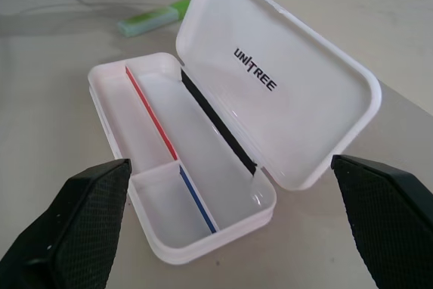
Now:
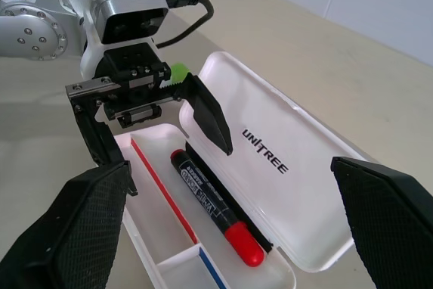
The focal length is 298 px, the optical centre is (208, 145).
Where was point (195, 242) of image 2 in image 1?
[175, 158]
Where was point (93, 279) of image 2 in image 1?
on the gripper
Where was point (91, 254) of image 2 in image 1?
on the gripper
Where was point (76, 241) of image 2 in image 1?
on the gripper
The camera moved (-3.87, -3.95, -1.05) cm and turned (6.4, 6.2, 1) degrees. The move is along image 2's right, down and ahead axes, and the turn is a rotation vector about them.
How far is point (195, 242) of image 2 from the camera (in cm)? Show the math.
In image 1: (175, 158)
Lens distortion: small
Corrected for the turn = (175, 158) rotated by (-6.4, -6.2, -1) degrees = (142, 193)
Disparity in x = 142 − 195 = -53 px
Pixels from centre = 142 − 208 = -66 px
Depth = (focal length × move right − pixels from centre × move ahead) ÷ disparity = (298 × (-3.87) − (-66) × (-1.05)) ÷ (-53) = (-1153.26 − 69.3) ÷ (-53) = -1222.56 ÷ (-53) = 23.1 cm
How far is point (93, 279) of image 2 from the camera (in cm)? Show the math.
In image 1: it moves with the camera, so can't triangulate
Depth ≈ 7.0 cm
